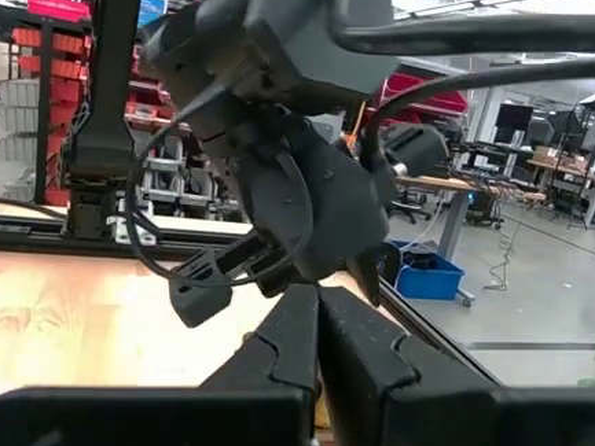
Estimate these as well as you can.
range to pixel x=109, y=341: 0.381 m
measured depth of pixel x=116, y=306: 0.435 m
pixel x=297, y=247 range from camera: 0.201 m
